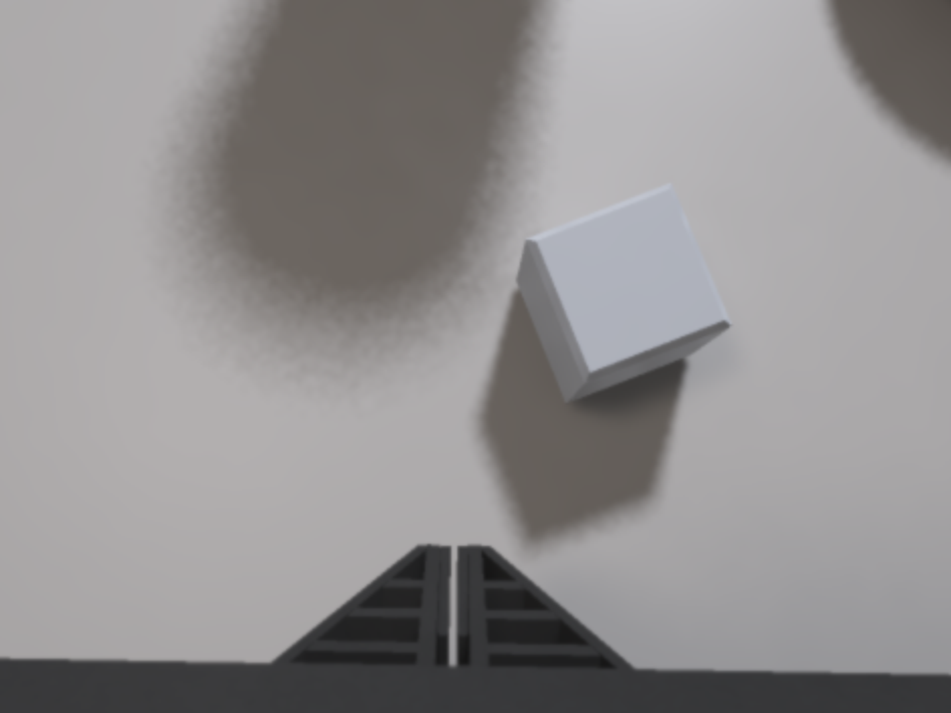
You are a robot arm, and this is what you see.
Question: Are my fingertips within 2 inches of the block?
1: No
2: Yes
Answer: 1

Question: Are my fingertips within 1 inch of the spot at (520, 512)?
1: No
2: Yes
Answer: 1

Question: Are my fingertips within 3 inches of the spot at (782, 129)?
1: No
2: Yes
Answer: 1

